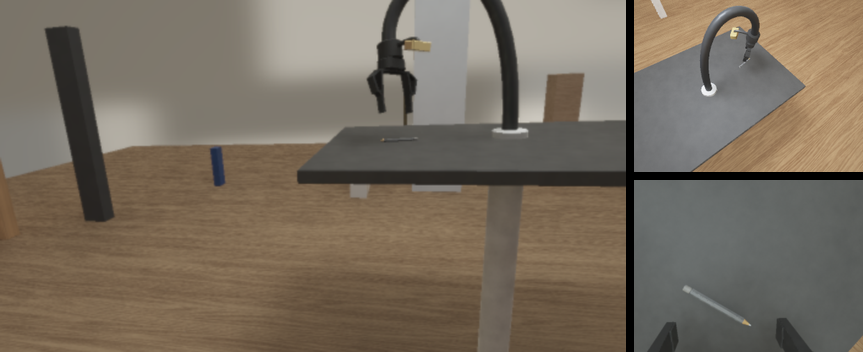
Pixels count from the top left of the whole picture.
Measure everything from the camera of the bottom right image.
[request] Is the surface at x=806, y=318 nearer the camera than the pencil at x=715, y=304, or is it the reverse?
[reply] That would be the pencil at x=715, y=304.
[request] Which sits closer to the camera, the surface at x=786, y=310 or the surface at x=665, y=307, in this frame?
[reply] The surface at x=665, y=307, it seems.
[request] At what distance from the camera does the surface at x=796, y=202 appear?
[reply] Maybe 263 mm.
